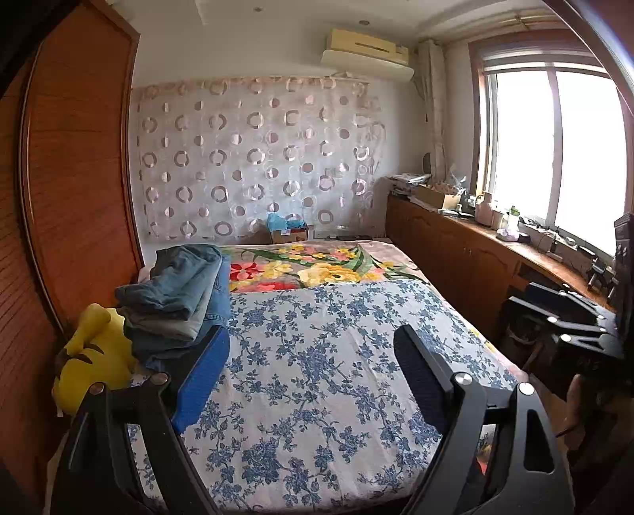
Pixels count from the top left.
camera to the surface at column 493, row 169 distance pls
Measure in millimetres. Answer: about 1436 millimetres
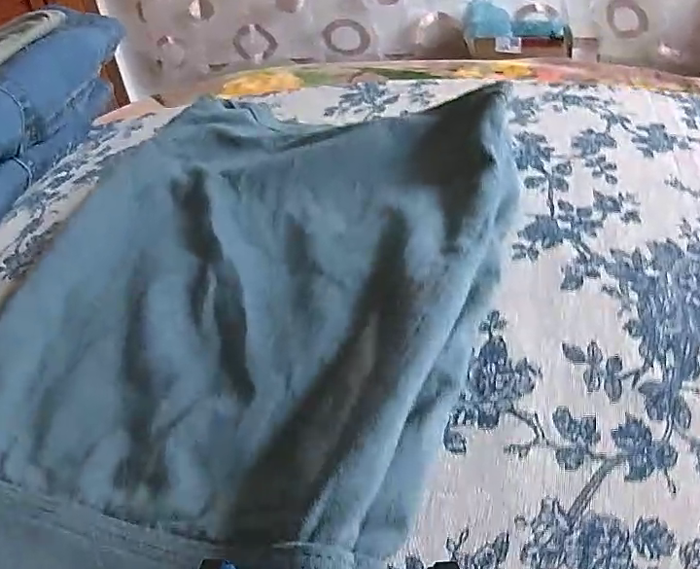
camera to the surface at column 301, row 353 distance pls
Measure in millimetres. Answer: about 199 millimetres
